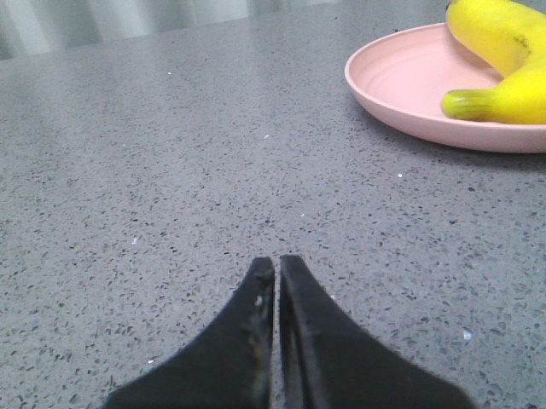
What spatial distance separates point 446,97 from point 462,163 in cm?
4.0

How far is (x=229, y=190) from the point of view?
0.247 metres

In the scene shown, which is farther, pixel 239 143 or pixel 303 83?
pixel 303 83

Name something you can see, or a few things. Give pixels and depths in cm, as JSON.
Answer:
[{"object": "banana", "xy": [502, 65], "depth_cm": 28.2}, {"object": "pink plate", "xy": [400, 84], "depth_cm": 32.8}]

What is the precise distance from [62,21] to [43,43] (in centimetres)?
4.4

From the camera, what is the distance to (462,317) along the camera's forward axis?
15.6 centimetres

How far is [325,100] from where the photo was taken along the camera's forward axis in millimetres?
333

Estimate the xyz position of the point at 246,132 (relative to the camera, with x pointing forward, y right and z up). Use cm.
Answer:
(30.7, -2.0, 4.0)

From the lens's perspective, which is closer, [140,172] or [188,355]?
[188,355]

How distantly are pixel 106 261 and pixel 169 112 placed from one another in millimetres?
179

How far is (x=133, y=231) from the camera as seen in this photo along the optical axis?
0.225m

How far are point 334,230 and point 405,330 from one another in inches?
2.43

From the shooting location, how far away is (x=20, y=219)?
25.0 cm

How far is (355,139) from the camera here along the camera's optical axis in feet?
0.907

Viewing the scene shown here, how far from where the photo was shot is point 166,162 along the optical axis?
285 mm

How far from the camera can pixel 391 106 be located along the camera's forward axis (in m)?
0.247

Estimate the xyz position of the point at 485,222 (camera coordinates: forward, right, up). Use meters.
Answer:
(0.196, 0.098, -0.016)

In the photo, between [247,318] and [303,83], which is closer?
[247,318]
